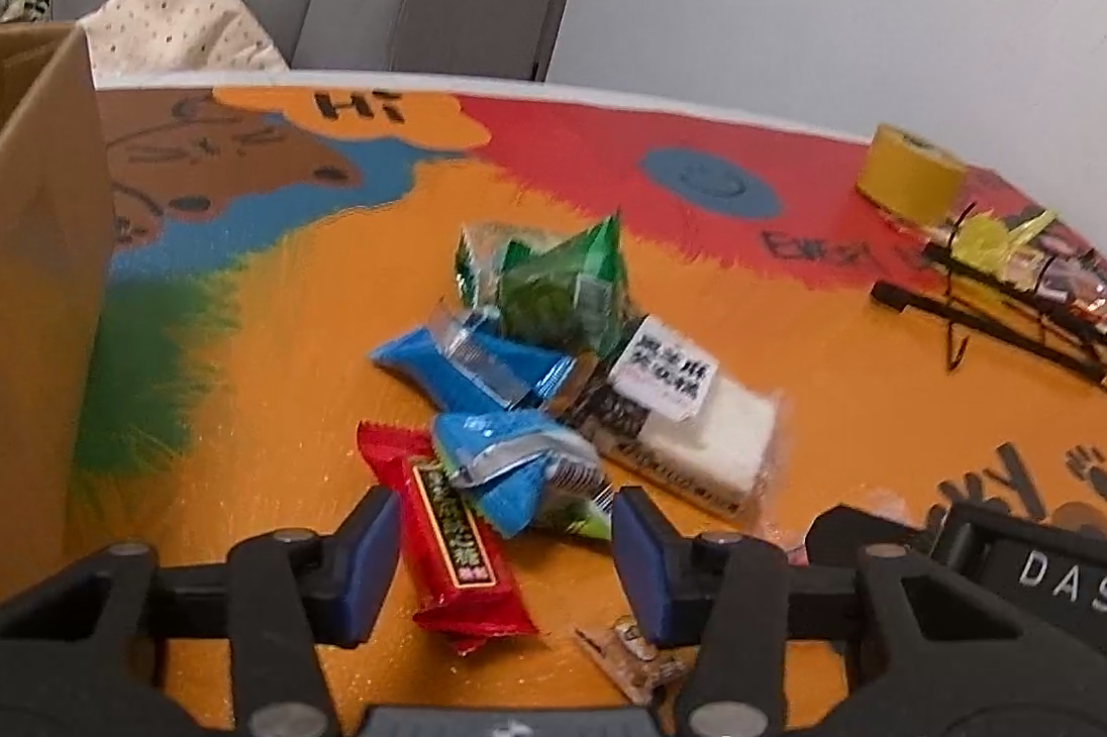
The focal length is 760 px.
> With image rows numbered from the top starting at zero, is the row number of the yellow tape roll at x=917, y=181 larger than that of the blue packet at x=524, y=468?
no
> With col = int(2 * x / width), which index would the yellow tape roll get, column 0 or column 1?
column 1
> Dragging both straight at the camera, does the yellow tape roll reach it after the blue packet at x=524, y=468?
yes
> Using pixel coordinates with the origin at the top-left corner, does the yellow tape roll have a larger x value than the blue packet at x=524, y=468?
yes
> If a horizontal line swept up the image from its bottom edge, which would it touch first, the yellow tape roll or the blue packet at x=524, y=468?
the blue packet
